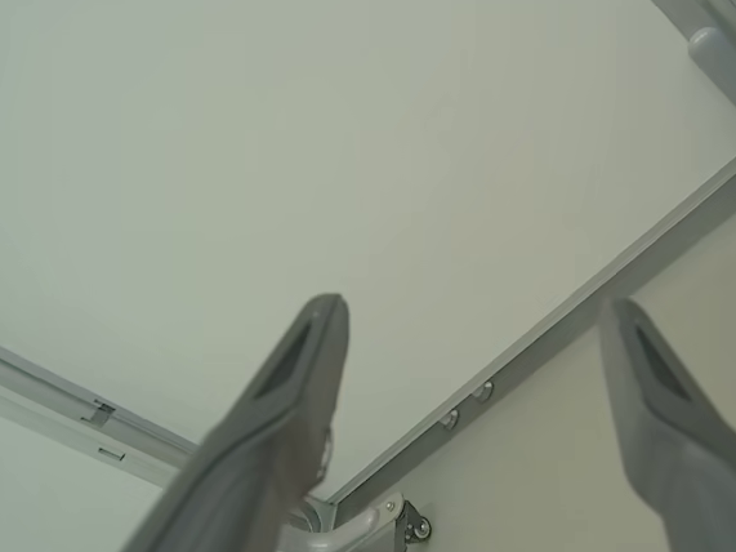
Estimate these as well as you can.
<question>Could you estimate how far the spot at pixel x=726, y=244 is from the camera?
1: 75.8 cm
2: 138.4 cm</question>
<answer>1</answer>
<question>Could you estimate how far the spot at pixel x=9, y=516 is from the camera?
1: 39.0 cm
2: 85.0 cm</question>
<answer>2</answer>
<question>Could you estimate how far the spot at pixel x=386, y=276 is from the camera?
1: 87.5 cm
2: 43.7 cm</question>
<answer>1</answer>
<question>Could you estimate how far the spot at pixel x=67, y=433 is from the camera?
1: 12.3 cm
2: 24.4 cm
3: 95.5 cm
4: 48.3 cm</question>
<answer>3</answer>
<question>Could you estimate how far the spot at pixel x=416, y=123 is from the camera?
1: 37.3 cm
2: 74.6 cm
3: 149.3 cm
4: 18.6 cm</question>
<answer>2</answer>
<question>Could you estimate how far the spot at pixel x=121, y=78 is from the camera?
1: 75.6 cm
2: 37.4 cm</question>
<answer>1</answer>
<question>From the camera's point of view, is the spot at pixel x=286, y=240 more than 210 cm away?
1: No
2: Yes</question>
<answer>1</answer>
